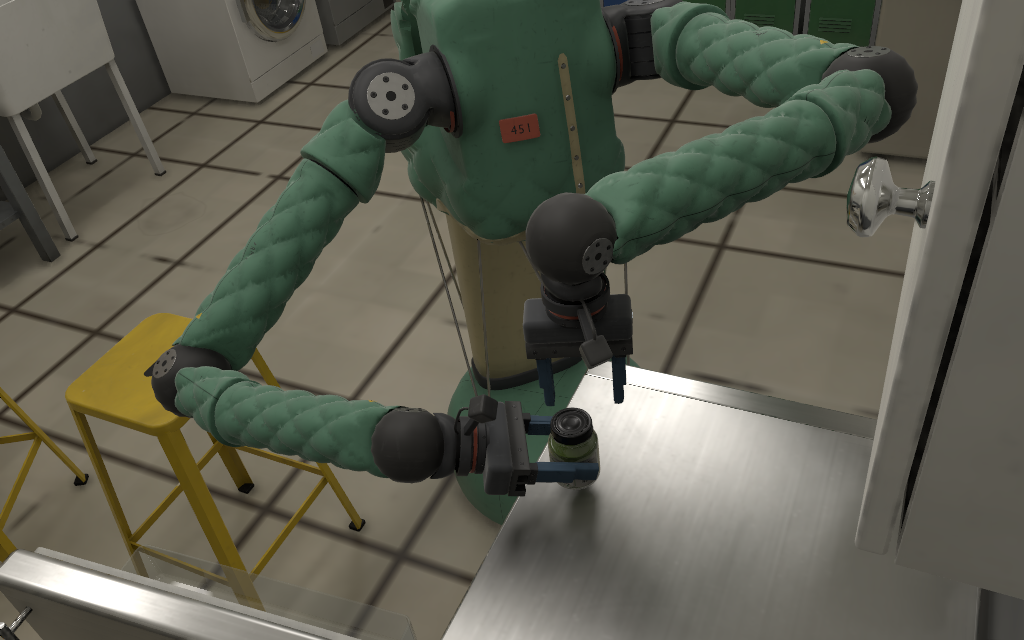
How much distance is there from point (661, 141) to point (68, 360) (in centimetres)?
227.7

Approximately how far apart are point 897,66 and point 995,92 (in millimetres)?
836

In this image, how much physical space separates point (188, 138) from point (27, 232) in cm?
96.1

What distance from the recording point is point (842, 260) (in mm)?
2712

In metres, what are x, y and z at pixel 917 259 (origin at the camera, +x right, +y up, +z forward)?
(0.179, 0.027, 0.380)

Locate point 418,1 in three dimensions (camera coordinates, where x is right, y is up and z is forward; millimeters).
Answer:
(-156, 532, 1439)

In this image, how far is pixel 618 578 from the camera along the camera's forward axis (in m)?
0.963

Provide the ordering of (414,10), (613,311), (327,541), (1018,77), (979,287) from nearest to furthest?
(1018,77), (979,287), (613,311), (414,10), (327,541)

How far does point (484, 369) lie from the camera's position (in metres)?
2.094

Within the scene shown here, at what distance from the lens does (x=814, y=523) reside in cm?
99.0

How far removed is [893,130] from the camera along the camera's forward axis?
1.060 m

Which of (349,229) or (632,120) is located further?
(632,120)

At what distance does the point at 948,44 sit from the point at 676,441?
7.675ft

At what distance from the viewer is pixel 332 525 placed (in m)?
2.134

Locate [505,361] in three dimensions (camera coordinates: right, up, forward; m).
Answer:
(-0.016, -0.100, 2.072)

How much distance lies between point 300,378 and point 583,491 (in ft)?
5.480

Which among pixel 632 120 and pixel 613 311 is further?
pixel 632 120

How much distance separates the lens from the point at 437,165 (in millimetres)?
1601

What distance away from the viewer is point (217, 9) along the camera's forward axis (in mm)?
3835

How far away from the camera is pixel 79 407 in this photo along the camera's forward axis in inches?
63.19

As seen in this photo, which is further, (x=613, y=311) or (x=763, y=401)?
(x=763, y=401)

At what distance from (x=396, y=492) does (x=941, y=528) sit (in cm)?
188.2

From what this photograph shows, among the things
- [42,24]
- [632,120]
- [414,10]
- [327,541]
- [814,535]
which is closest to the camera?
[814,535]
